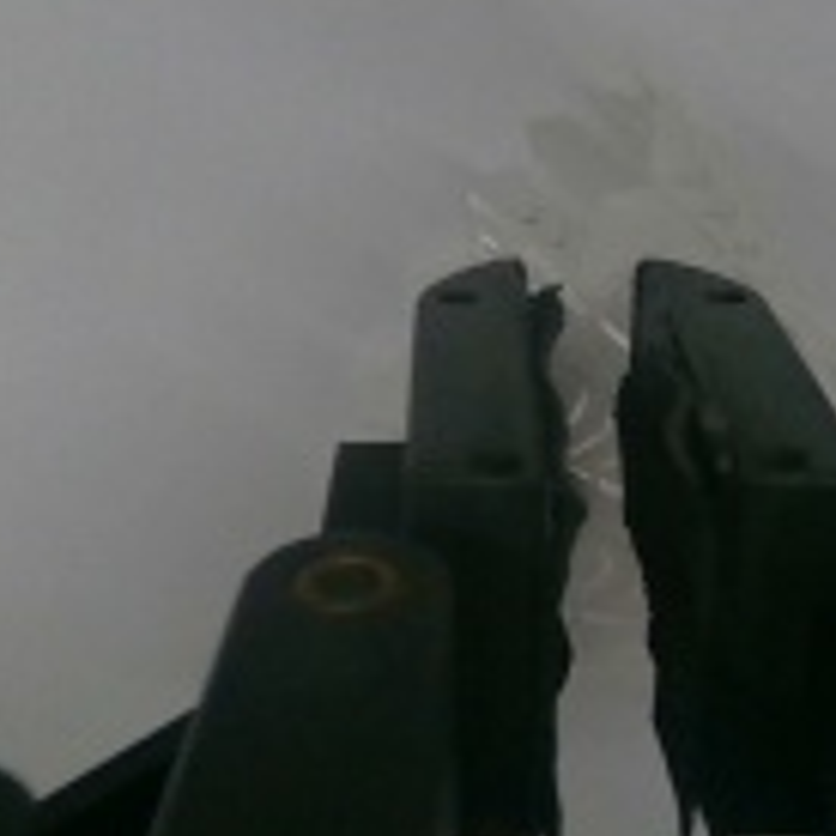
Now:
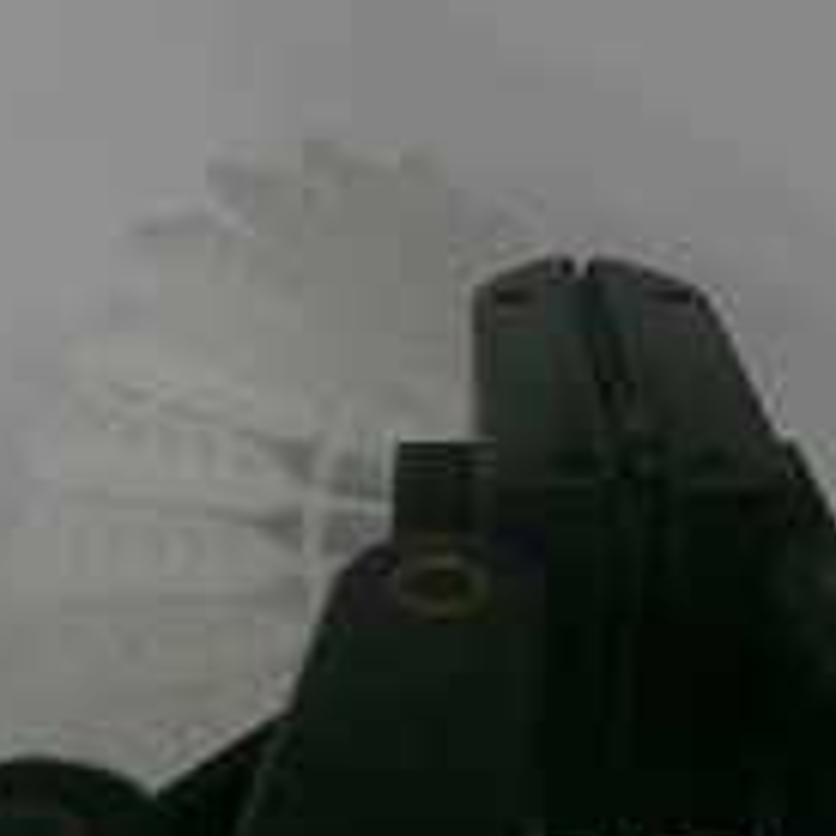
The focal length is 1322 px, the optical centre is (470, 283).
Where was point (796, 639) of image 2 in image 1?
on the gripper
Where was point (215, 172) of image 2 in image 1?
[310, 265]
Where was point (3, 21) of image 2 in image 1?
[53, 86]
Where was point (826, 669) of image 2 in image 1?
on the gripper
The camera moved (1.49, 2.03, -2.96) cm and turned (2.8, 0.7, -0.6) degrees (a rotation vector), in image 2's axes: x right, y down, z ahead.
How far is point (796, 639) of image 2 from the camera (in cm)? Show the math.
Match in image 1: it moves with the camera, so can't triangulate
Depth by eye ≈ 6.9 cm
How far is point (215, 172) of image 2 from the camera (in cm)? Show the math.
Match in image 1: (310, 265)
Lens distortion: small
Without the rotation = (310, 265) rotated by (-2.8, -0.7, 0.6) degrees = (293, 328)
Shift in y = 328 - 172 = 156 px
Pixels from centre = 328 - 283 = 45 px
Depth = (focal length × move down - pixels from centre × move ahead) / shift = (1322 × 2.03 - 45 × (-2.96)) / 156 = (2683.66 - (-133.2)) / 156 = 2816.86 / 156 = 18.1 cm
